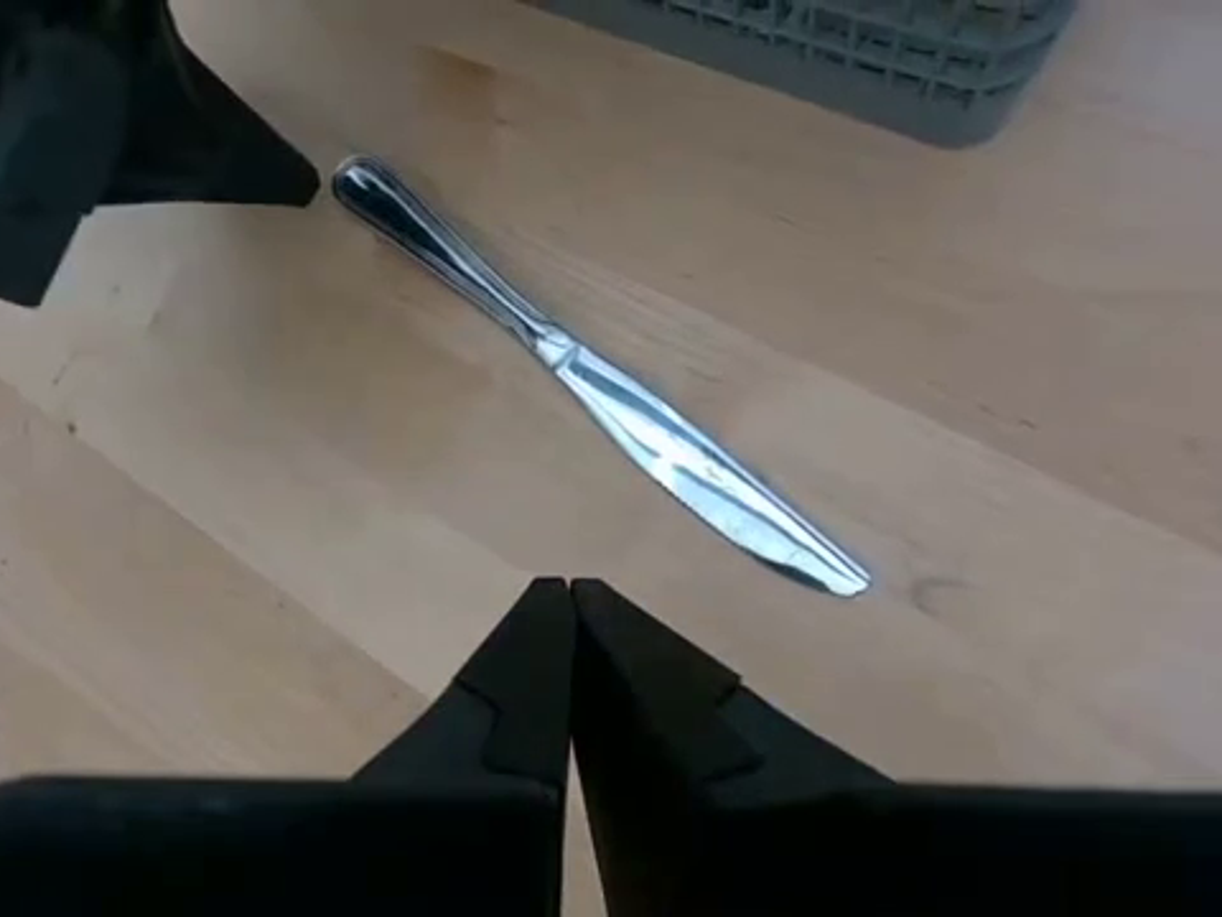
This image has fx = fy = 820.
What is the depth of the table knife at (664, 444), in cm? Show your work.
Actual size ~ 22.1 cm
Endpoints: (336, 170), (848, 598)
Apparent size = sqrt((848 - 336)**2 + (598 - 170)**2) = 667 px
Depth = focal length * actual size / apparent size = 820 * 22.1 / 667 = 27.2 cm
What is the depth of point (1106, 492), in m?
0.207
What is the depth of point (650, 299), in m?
0.254
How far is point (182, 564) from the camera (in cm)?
28.5
